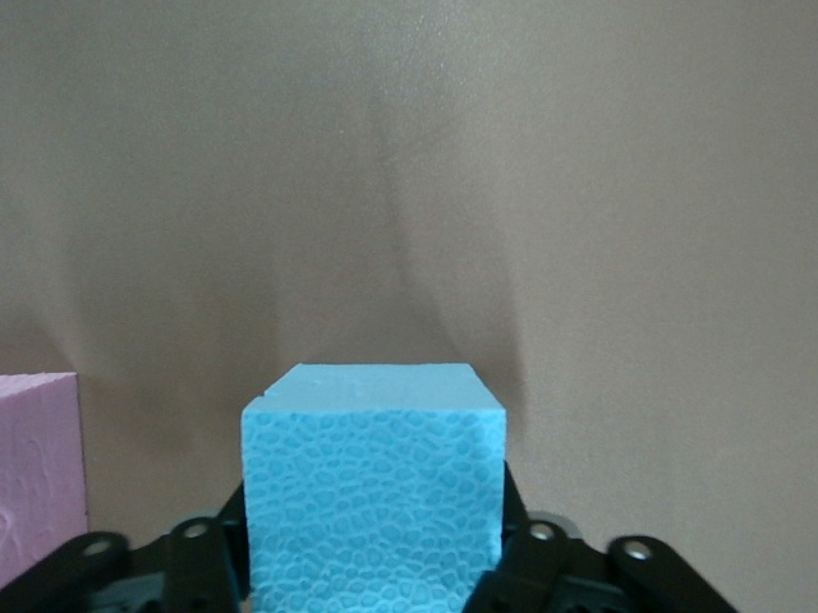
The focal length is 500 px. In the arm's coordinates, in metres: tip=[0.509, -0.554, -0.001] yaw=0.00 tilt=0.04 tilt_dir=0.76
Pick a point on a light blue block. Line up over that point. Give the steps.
Light blue block: pixel (371, 491)
Going straight down, the gripper lands at: (381, 499)
Gap right in the picture ≈ 0.000 m
Gap up in the picture ≈ 0.025 m
Picture right, in the arm's axes = (cos(yaw), sin(yaw)) = (cos(0.00), sin(0.00)) = (1.000, 0.000)
Picture up, in the arm's axes = (-sin(yaw), cos(yaw)) = (0.000, 1.000)
Move = gap right * picture right + gap up * picture up = 0.000 * (1.000, 0.000) + 0.025 * (0.000, 1.000) = (0.000, 0.025) m
Target = tip + move = (0.509, -0.554) + (0.000, 0.025) = (0.509, -0.529) m
Length of the move = sqrt(0.000^2 + 0.025^2) = 0.025 m
Lined up already (within 0.02 m)? 0.025 >= 0.02, so no
